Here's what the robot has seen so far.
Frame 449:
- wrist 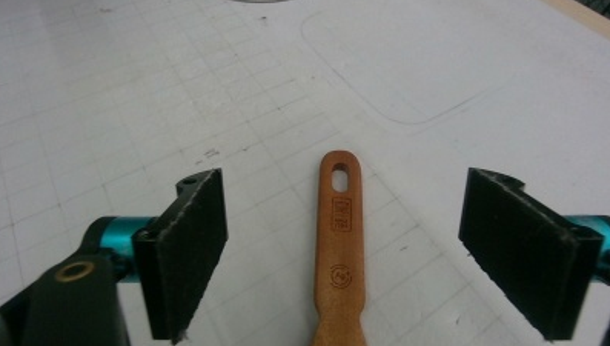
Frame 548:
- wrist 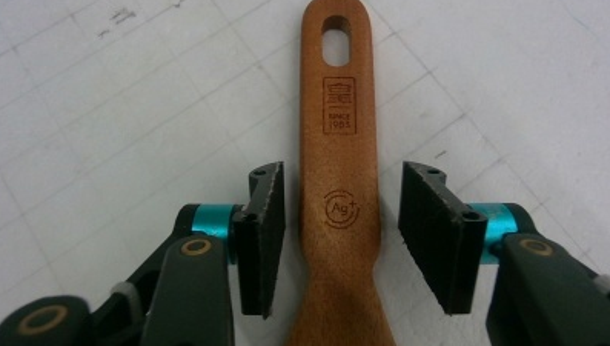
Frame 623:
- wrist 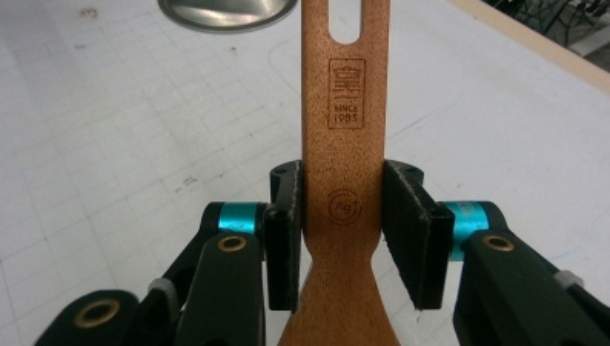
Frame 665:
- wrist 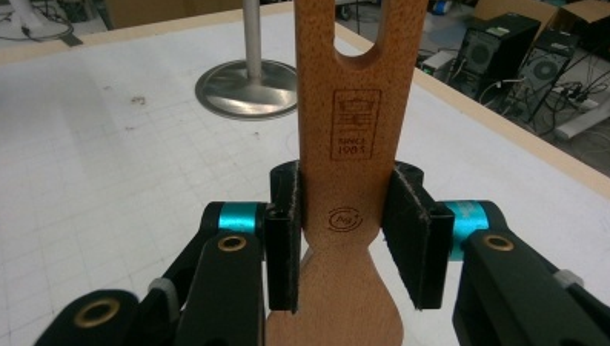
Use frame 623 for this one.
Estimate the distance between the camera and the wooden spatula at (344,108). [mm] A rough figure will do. 85
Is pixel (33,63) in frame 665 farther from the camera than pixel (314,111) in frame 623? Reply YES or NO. YES
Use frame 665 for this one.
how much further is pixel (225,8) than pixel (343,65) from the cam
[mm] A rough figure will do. 1779
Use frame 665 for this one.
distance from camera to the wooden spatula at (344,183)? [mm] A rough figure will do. 89
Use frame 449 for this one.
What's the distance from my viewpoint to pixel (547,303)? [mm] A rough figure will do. 69
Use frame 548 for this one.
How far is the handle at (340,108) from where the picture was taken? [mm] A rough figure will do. 107
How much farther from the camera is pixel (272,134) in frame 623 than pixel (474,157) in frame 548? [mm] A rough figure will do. 139
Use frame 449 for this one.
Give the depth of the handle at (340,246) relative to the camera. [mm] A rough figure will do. 170
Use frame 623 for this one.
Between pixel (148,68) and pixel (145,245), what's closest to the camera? pixel (145,245)
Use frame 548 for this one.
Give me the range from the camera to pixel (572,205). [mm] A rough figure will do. 108
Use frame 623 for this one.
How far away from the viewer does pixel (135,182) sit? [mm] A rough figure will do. 223
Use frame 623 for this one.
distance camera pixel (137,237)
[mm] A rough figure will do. 201
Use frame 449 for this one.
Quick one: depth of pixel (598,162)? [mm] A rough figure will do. 214
